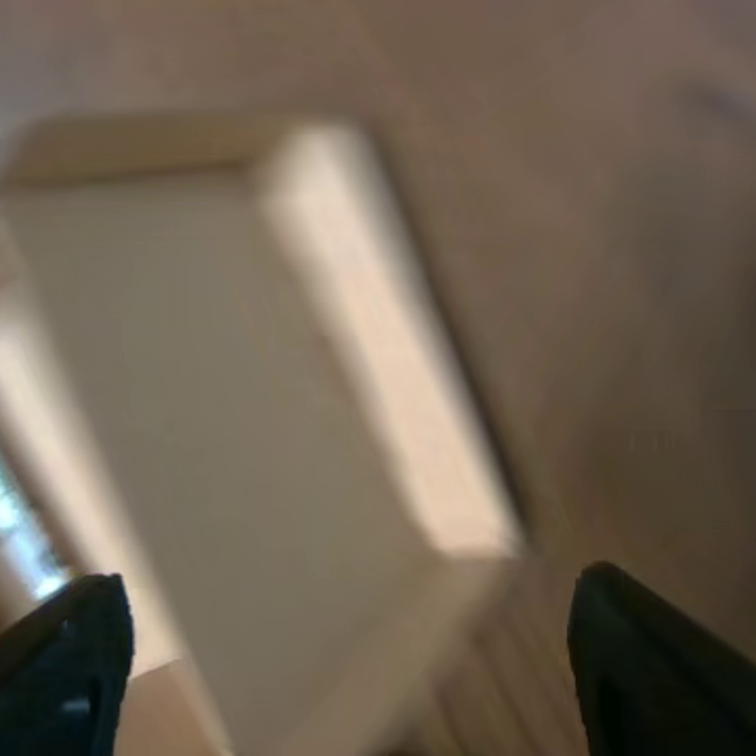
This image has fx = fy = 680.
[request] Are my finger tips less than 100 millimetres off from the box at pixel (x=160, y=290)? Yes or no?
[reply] No
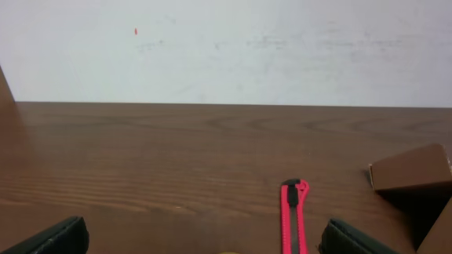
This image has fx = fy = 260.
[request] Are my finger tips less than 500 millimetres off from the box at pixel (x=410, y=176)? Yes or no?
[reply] Yes
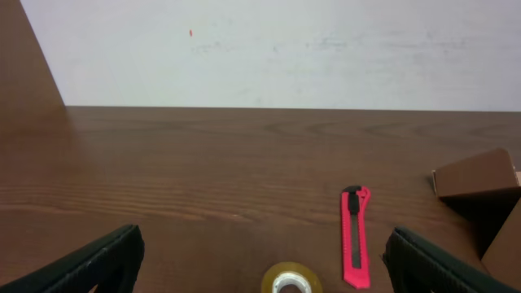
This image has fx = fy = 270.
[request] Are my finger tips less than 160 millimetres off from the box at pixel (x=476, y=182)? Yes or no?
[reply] No
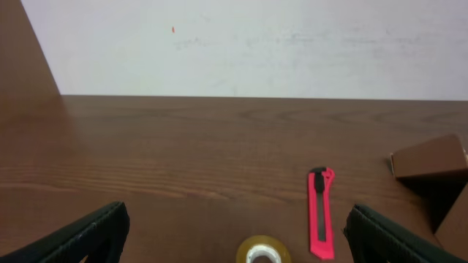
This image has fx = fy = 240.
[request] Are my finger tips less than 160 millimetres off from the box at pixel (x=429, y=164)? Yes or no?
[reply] No
